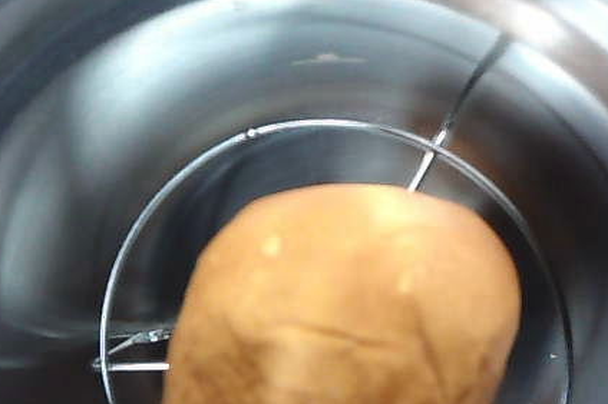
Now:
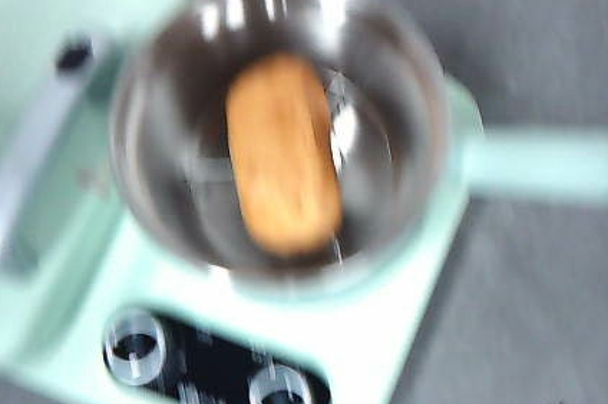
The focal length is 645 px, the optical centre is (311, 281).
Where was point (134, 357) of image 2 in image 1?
out of view
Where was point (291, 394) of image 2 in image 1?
out of view
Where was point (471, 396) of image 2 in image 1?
out of view
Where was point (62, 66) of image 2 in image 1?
out of view
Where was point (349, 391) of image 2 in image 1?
out of view
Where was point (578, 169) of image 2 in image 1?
out of view
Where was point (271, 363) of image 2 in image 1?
out of view
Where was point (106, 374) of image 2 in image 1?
out of view
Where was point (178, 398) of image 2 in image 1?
out of view
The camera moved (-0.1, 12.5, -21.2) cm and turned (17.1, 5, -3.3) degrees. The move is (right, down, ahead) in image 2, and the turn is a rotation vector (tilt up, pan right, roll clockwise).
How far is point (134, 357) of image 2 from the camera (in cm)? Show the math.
In image 1: out of view, so can't triangulate
Estimated depth: about 34.8 cm
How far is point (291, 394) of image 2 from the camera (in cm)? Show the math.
In image 1: out of view, so can't triangulate
Estimated depth: about 34.1 cm
